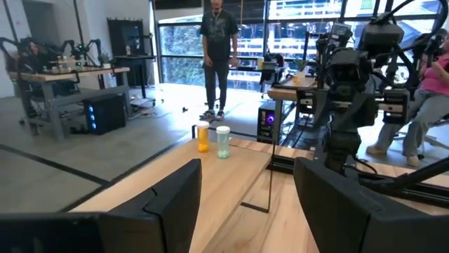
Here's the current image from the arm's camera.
Is the orange bottle @ 202,135 right of the gripper or left of it?
left
Is the orange bottle @ 202,135 beyond where the jaws end up after a 80 cm advance along their pointing direction?
no
